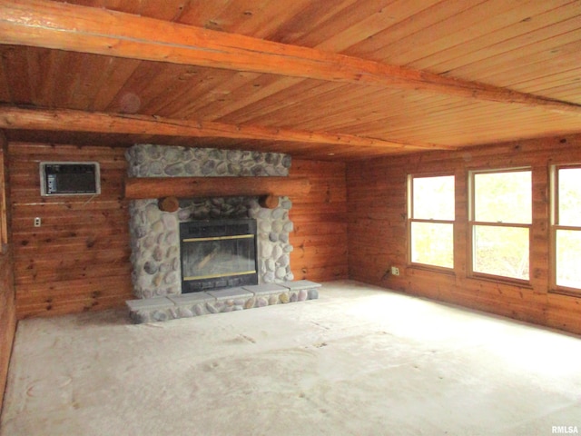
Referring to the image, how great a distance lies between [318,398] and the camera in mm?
3148

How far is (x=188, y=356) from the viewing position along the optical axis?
4035mm

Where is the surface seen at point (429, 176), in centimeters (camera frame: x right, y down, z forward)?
(195, -58, 616)

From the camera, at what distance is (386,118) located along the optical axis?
12.6ft

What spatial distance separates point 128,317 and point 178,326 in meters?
0.78

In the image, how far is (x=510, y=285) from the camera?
5113mm

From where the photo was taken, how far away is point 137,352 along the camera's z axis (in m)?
4.12

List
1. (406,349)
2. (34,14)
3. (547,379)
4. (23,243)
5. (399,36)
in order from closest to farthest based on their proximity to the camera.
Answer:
(34,14) < (399,36) < (547,379) < (406,349) < (23,243)

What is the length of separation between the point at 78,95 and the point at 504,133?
3944 mm

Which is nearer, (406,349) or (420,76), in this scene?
(420,76)

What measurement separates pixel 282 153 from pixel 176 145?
5.24ft

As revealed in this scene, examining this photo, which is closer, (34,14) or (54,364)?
(34,14)

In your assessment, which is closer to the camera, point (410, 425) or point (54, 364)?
point (410, 425)

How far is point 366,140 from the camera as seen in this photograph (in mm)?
4949

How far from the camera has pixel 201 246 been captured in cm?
594

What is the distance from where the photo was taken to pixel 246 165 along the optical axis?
6168mm

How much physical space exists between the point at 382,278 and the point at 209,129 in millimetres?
4056

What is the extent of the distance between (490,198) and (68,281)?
5384 millimetres

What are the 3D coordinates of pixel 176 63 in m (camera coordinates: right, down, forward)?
(-0.56, -0.76, 2.14)

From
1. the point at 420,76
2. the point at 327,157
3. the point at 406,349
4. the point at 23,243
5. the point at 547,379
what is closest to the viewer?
the point at 420,76

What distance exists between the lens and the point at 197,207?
19.4 ft

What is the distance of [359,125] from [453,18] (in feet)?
7.86

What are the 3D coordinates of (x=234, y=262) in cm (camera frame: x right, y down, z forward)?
(-78, 62, 617)
